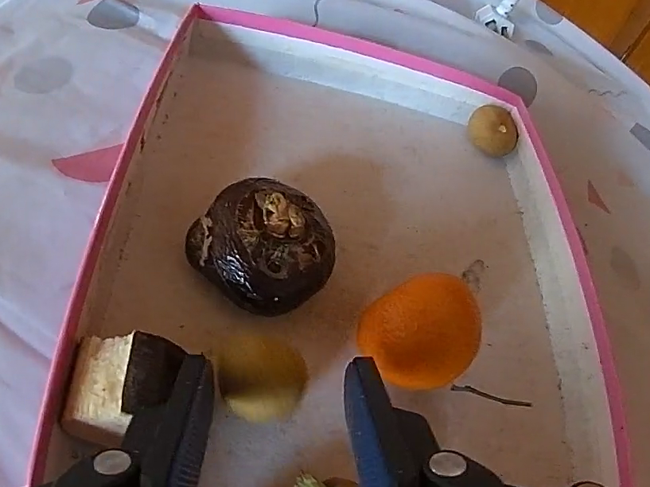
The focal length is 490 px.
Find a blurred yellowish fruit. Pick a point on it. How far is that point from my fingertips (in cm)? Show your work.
Where the fingertips would meet: pixel (275, 368), depth ≈ 13.1 cm
Blurred yellowish fruit: pixel (263, 374), depth ≈ 12.6 cm
Forward = object depth - fingertip depth = 12.6 - 13.1 = -0.5 cm
Right of the fingertips ≈ -0.3 cm
Down from the fingertips ≈ 0.0 cm
Total distance = √(forward² + right² + down²) = √((-0.5)² + (-0.3)² + 0.0²) = 0.6 cm
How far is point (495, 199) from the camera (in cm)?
22.8
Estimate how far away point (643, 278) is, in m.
0.243
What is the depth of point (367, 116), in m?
0.238
